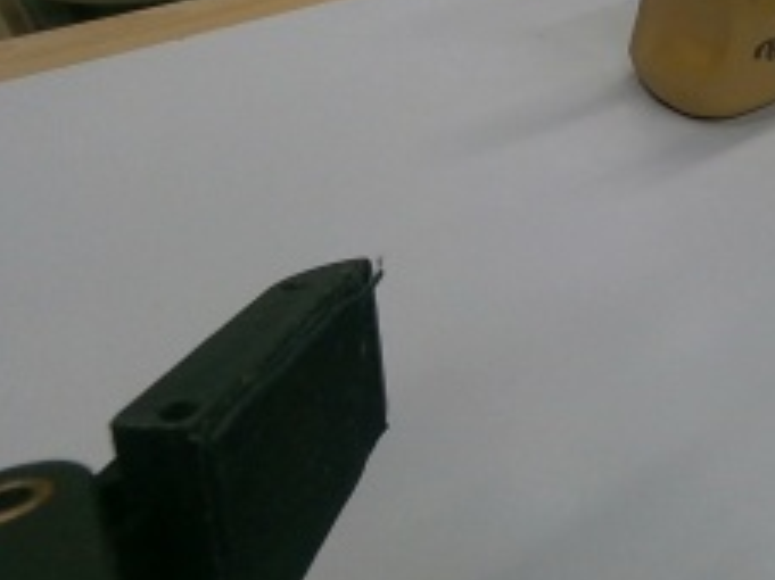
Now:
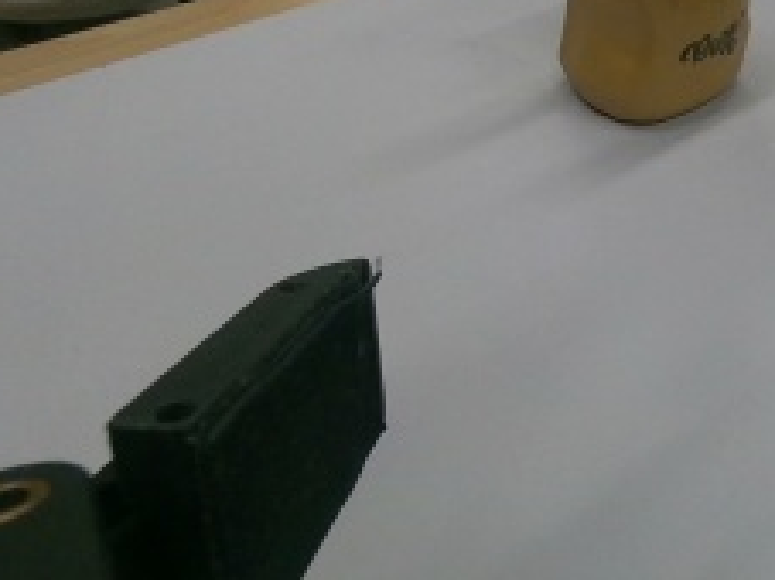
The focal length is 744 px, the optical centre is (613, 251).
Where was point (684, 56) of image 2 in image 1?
[758, 52]
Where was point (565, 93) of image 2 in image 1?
[632, 86]
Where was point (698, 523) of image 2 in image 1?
[771, 516]
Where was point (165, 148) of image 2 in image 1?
[239, 120]
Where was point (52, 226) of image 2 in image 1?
[131, 190]
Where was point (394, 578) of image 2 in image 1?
[466, 550]
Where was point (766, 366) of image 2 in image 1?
out of view
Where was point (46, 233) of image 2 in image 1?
[124, 196]
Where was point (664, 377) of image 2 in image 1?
[734, 368]
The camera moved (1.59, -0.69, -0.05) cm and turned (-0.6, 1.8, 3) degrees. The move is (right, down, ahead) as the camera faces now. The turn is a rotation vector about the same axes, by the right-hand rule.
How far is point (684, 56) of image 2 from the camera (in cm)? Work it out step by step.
Match in image 1: (758, 52)
Lens distortion: small
Corrected for the turn = (758, 52) rotated by (0.6, -1.8, -3) degrees = (724, 38)
Parallax in x = 724 - 684 = 40 px
Pixels from centre = 724 - 613 = 111 px
Depth = (focal length · move right - pixels from centre · move ahead) / parallax = (744 · 1.59 - 111 · (-0.05)) / 40 = (1182.96 - (-5.55)) / 40 = 1188.51 / 40 = 29.7 cm
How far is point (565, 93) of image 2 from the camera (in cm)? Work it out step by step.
Match in image 1: (632, 86)
Lens distortion: small
Corrected for the turn = (632, 86) rotated by (0.6, -1.8, -3) degrees = (600, 78)
Parallax in x = 600 - 565 = 35 px
Pixels from centre = 600 - 613 = -13 px
Depth = (focal length · move right - pixels from centre · move ahead) / parallax = (744 · 1.59 - (-13) · (-0.05)) / 35 = (1182.96 - 0.65) / 35 = 1182.31 / 35 = 33.8 cm
